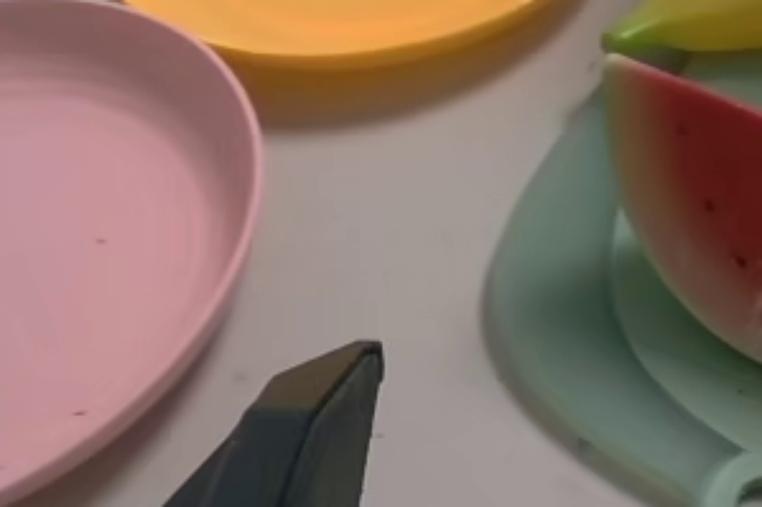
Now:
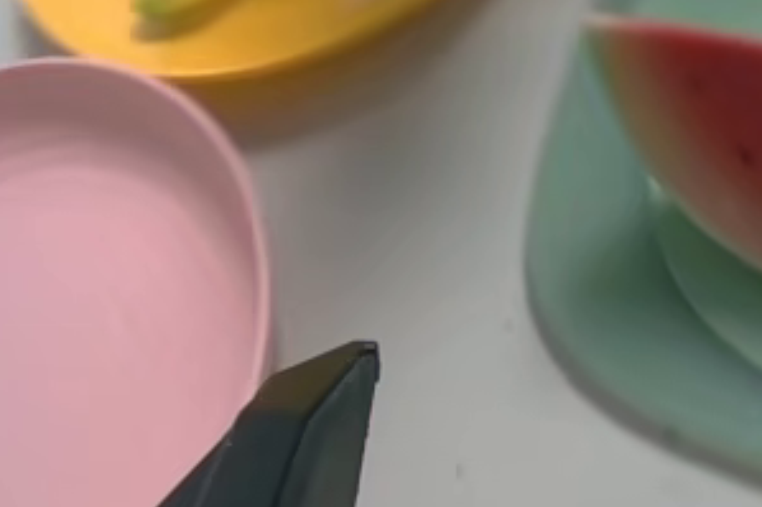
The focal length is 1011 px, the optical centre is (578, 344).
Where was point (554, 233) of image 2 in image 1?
[520, 257]
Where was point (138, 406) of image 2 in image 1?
[91, 316]
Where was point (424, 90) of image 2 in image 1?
[434, 118]
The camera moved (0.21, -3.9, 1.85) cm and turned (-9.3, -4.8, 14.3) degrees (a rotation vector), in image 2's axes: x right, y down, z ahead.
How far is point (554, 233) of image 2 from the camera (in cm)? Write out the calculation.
In image 1: (520, 257)
Lens distortion: small
Without the rotation = (520, 257) rotated by (9.3, 4.8, -14.3) degrees = (563, 97)
Parallax in y = 97 - 233 = -136 px
Pixels from centre = 97 - 344 = -247 px
Depth = (focal length * move down - pixels from centre * move ahead) / parallax = (1011 * (-3.9) - (-247) * 1.85) / (-136) = (-3942.9 - (-456.95)) / (-136) = -3485.95 / (-136) = 25.6 cm
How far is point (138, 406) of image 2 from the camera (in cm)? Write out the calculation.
In image 1: (91, 316)
Lens distortion: small
Without the rotation = (91, 316) rotated by (9.3, 4.8, -14.3) degrees = (175, 264)
Parallax in y = 264 - 406 = -142 px
Pixels from centre = 264 - 344 = -80 px
Depth = (focal length * move down - pixels from centre * move ahead) / parallax = (1011 * (-3.9) - (-80) * 1.85) / (-142) = (-3942.9 - (-148)) / (-142) = -3794.9 / (-142) = 26.7 cm
